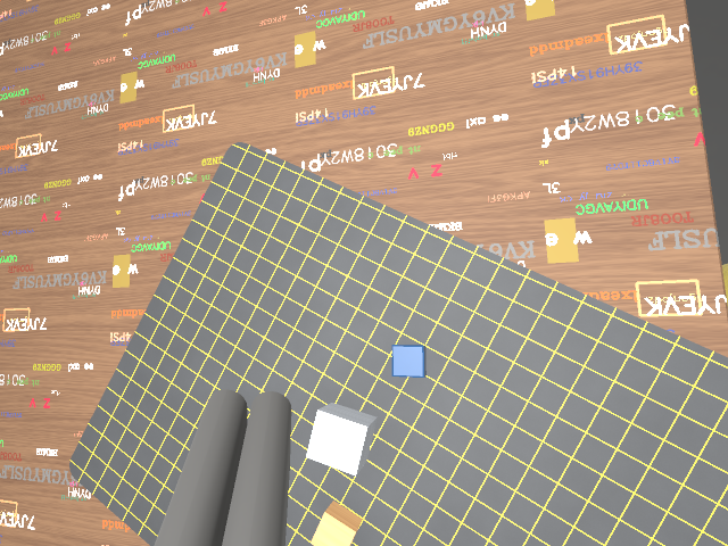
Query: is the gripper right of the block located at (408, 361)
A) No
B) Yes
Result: A
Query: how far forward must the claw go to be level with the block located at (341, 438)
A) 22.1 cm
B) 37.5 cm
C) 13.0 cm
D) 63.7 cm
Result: A
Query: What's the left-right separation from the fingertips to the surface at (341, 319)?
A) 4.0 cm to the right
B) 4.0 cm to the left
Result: A
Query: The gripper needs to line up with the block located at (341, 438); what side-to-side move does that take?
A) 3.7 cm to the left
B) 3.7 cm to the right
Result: B
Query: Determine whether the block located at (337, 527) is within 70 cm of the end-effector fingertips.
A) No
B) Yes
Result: B
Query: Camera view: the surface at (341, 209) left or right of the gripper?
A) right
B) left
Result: A
